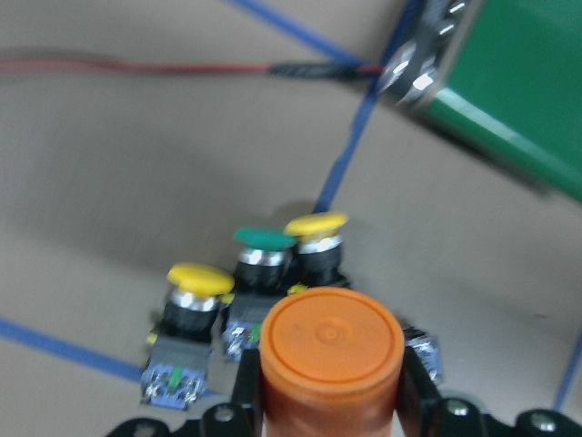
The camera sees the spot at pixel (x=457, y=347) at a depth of 326 mm.
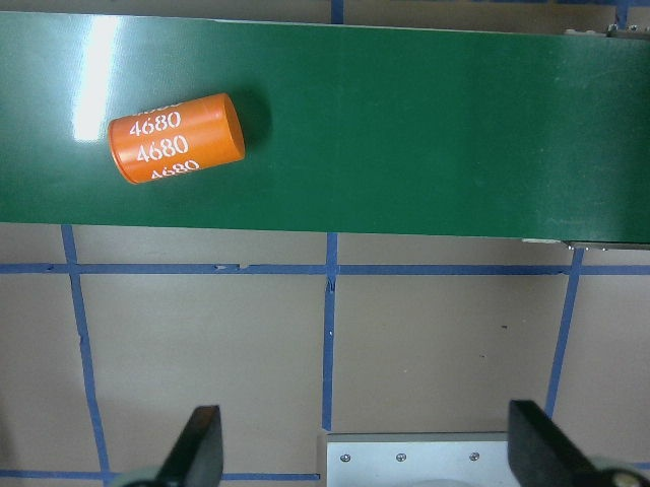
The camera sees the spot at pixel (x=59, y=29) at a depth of 324 mm.
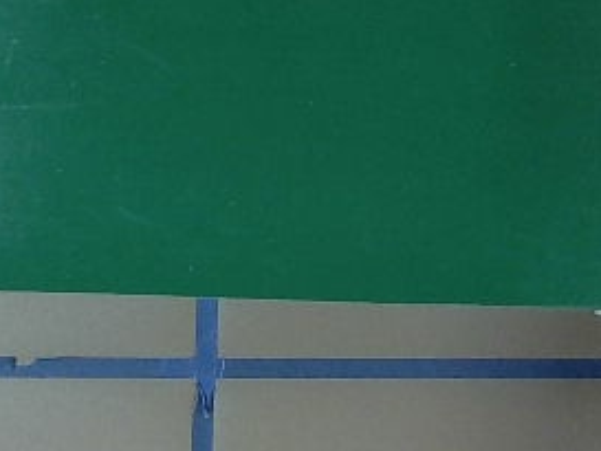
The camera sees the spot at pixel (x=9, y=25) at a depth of 358 mm.
